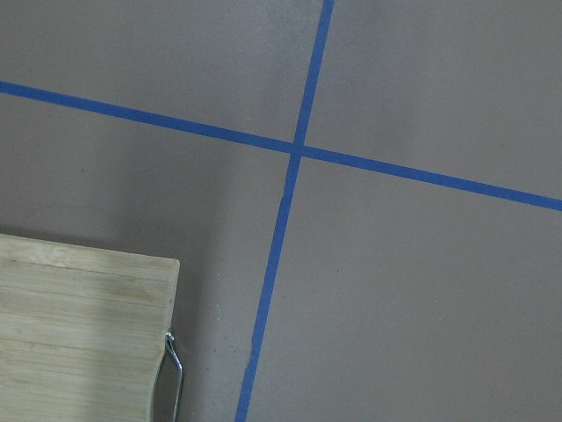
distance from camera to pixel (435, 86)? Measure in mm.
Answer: 391
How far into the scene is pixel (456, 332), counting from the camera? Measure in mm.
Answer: 389
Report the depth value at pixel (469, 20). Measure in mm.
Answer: 394
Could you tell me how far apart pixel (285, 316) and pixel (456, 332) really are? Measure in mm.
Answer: 165
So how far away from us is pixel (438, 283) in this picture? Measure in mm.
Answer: 388
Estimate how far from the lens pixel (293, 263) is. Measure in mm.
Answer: 381
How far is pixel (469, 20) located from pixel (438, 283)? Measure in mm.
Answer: 257
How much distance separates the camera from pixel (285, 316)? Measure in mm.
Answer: 379
